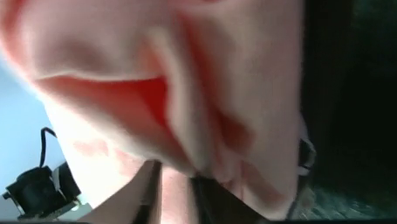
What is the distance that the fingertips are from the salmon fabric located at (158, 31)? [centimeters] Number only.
7.2

